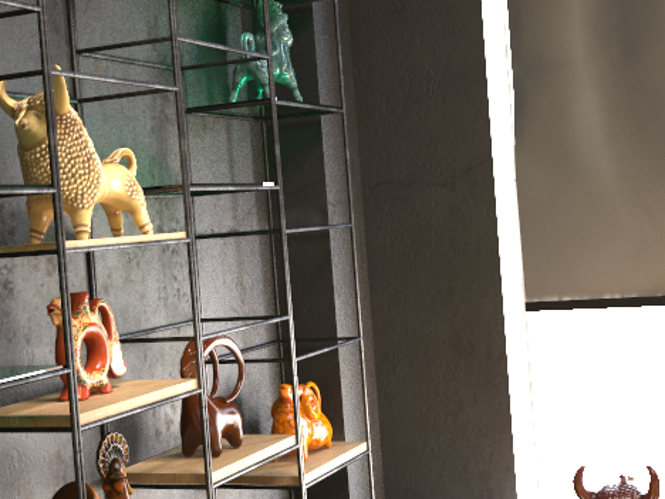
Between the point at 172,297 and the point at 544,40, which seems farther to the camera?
the point at 544,40

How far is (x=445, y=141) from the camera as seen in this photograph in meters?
3.93

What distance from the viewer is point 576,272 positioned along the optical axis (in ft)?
12.5

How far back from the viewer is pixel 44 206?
99.1 inches

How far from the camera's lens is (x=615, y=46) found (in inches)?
147

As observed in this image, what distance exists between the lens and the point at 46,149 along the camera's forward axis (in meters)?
2.45

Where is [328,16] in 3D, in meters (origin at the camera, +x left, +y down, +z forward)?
(0.01, -0.72, 3.87)

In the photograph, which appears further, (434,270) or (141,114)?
(434,270)

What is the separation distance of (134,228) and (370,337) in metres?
1.17

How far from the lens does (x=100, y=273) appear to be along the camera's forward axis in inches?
116

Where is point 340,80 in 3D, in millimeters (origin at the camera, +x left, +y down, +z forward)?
(-23, -497, 3701)

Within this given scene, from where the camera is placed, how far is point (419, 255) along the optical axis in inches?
157

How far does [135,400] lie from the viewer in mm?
2554

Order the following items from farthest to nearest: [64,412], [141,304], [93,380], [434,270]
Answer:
[434,270] → [141,304] → [93,380] → [64,412]

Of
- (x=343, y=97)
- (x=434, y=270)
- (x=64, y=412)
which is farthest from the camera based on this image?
(x=434, y=270)

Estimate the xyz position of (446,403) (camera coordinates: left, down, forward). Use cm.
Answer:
(-36, 48, 397)

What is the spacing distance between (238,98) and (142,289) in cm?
80

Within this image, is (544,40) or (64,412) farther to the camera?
(544,40)

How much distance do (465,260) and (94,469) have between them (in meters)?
1.50

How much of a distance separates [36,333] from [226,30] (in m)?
1.28

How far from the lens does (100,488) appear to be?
2.88 meters

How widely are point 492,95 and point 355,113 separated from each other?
0.44 m

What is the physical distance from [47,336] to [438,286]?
1.56 metres
